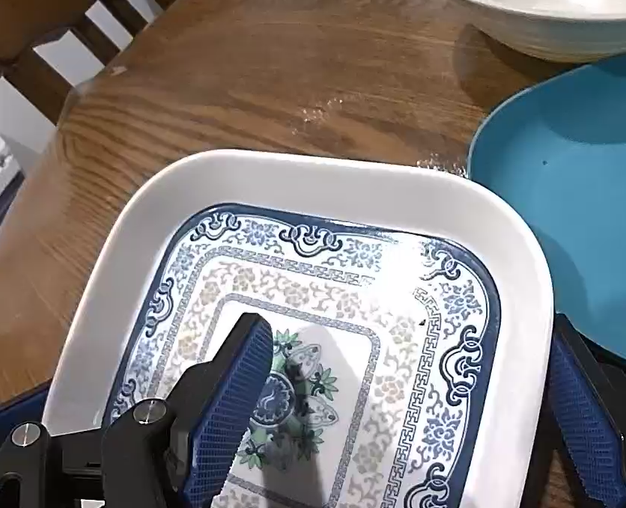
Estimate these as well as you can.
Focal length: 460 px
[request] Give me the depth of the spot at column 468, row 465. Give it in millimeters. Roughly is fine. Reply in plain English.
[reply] It's 111 mm away.
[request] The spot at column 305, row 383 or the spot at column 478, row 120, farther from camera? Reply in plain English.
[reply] The farther one is the spot at column 478, row 120.
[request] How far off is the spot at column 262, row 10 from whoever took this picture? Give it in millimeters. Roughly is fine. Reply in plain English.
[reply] Close to 316 mm.
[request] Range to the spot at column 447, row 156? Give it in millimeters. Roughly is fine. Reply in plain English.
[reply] It's 183 mm away.
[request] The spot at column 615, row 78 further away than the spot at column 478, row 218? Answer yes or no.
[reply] yes
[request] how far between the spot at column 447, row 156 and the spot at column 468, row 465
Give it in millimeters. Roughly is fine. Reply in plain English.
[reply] Just about 123 mm.
